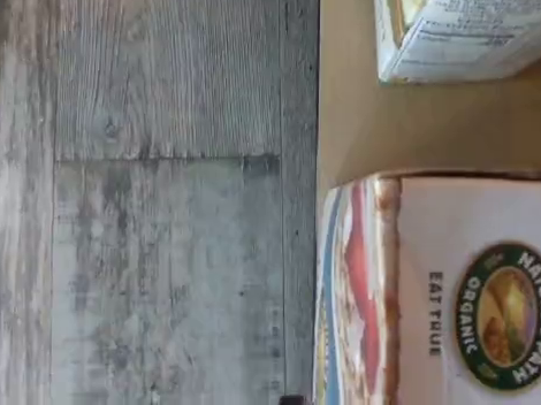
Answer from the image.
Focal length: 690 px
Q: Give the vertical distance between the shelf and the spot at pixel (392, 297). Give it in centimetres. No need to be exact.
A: 20
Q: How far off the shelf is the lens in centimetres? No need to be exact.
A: 33
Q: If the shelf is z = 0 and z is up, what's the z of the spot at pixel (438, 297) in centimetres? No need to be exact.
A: 20
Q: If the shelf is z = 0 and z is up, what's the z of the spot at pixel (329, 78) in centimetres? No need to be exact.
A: 0
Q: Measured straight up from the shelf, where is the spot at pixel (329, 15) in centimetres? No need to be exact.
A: 0
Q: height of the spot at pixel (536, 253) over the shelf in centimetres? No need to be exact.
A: 20
